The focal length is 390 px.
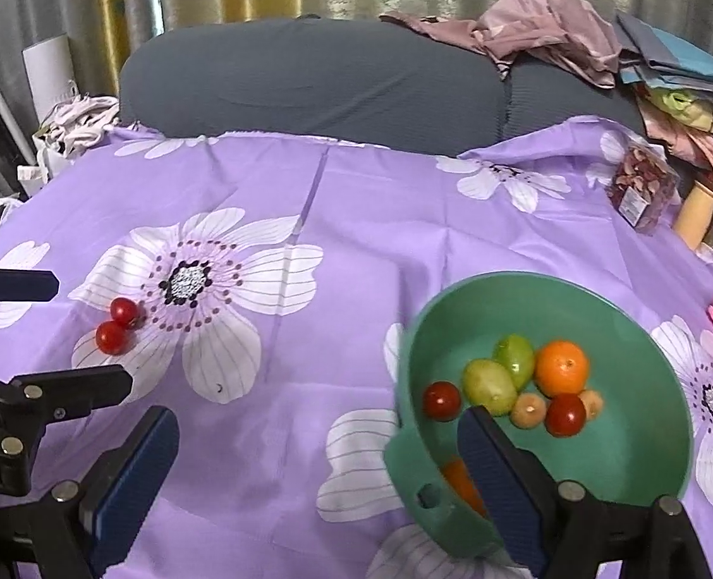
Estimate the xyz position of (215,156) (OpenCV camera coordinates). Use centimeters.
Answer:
(-21.2, -20.7, 54.4)

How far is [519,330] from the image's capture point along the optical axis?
0.288 meters

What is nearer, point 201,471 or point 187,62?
point 201,471

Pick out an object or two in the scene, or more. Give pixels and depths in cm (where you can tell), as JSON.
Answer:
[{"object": "green bowl", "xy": [662, 461]}, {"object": "counter", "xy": [320, 208], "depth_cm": 44.6}]

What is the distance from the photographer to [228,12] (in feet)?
2.889

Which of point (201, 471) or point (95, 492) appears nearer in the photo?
point (95, 492)

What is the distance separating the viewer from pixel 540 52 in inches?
20.94

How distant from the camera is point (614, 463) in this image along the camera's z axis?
0.718ft

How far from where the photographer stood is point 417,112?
60.5cm

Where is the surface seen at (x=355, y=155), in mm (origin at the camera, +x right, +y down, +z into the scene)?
(1, -203, 566)

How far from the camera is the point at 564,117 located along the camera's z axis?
541mm

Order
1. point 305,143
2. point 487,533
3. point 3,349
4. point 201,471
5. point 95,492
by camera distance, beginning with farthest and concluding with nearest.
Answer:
point 305,143 > point 3,349 > point 201,471 > point 487,533 > point 95,492

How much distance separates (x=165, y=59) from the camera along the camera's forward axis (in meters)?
0.616

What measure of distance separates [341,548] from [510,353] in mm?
184

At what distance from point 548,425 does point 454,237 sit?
215mm

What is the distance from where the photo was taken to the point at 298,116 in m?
0.632

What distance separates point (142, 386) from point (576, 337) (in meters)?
0.342

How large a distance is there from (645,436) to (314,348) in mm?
259
